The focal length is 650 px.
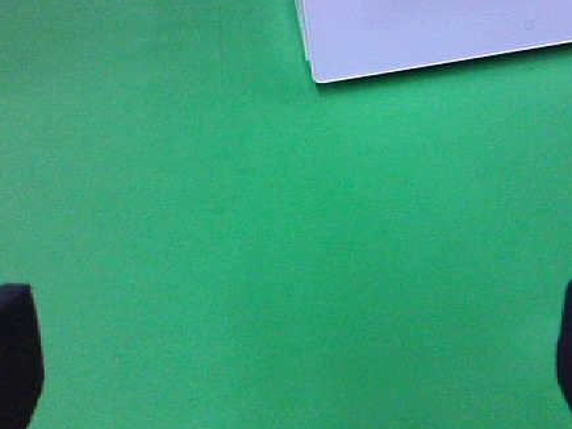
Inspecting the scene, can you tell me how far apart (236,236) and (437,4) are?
0.750ft

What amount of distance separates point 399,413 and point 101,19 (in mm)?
489

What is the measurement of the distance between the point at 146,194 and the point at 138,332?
11.6 cm

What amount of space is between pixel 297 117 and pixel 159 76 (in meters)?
0.146

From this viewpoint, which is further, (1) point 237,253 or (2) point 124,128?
(2) point 124,128

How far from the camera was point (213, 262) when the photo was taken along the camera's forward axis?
45.1 cm

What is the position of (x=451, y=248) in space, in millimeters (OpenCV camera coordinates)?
(109, 22, 427)

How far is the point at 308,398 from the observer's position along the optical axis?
1.257 ft

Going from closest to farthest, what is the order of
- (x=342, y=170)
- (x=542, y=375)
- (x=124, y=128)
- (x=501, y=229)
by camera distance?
1. (x=542, y=375)
2. (x=501, y=229)
3. (x=342, y=170)
4. (x=124, y=128)

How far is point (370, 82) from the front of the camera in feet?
1.755

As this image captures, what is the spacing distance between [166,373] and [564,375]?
317mm

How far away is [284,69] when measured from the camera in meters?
0.563

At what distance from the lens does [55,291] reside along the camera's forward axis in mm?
458

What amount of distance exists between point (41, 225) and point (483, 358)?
1.072ft

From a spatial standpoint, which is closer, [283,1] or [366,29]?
[366,29]

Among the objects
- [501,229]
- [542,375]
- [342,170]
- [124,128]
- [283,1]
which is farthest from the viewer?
[283,1]

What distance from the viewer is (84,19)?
65.9 centimetres

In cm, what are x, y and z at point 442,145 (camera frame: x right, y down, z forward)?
(11.7, -5.2, 48.1)

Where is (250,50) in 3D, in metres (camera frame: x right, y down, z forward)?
(-0.033, -0.150, 0.586)

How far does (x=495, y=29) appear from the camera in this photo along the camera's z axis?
0.500 metres

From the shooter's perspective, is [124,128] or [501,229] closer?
[501,229]

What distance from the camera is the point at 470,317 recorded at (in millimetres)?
396

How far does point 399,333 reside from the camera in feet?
1.303
